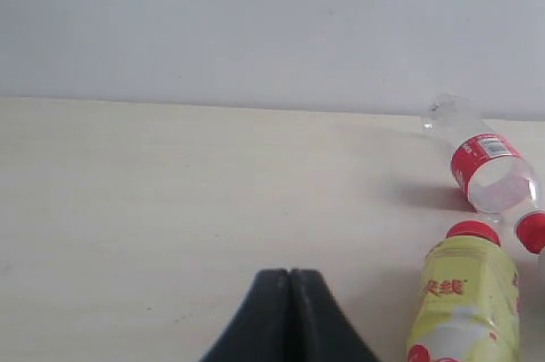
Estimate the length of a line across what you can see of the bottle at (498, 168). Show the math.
True size ≈ 5.8 cm
Edges: (468, 199), (516, 151)
Size in the image = sqrt((516 - 468)^2 + (199 - 151)^2) = 68 px
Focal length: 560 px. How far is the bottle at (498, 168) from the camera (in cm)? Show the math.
Depth = focal length * true size / size in the image = 560 * 5.8 / 68 = 47.8 cm
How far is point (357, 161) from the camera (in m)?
0.598
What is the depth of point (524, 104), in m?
0.749
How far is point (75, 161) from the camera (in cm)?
54.2
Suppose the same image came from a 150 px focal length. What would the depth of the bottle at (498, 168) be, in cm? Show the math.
Depth = focal length * true size / size in the image = 150 * 5.8 / 68 = 12.8 cm
